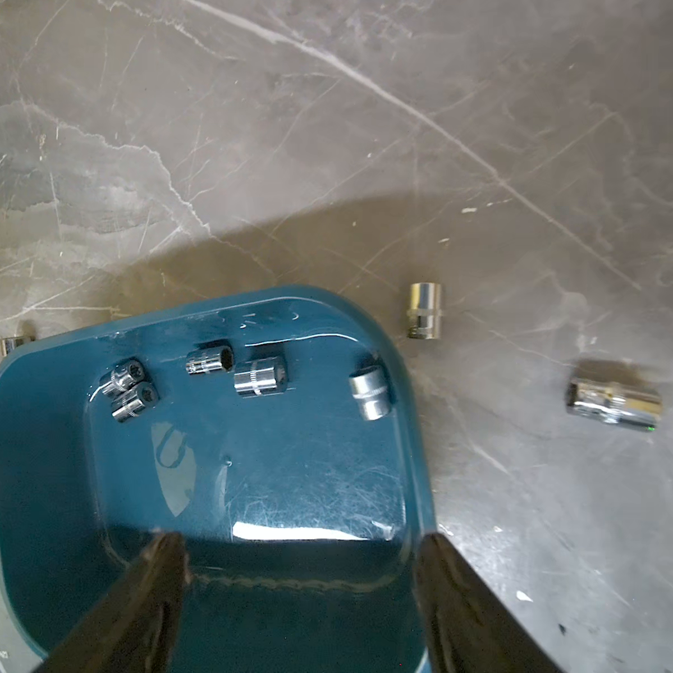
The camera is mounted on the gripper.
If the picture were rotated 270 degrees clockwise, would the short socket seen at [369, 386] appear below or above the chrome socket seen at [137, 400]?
above
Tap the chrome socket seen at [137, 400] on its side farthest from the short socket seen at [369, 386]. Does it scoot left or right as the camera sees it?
right
